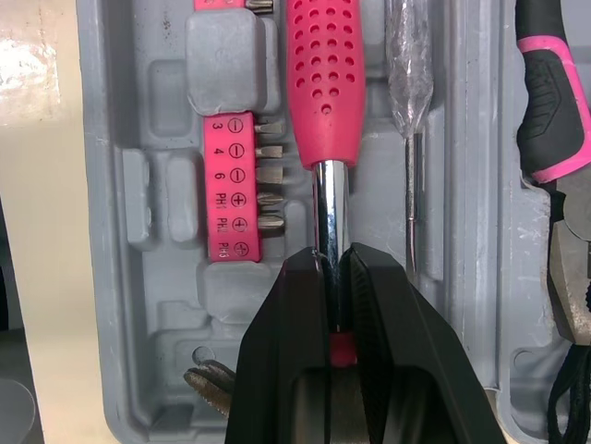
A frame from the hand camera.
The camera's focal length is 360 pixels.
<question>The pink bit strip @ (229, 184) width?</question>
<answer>0.017 m</answer>
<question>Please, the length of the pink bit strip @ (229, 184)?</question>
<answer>0.048 m</answer>
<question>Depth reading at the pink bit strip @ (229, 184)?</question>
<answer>0.119 m</answer>
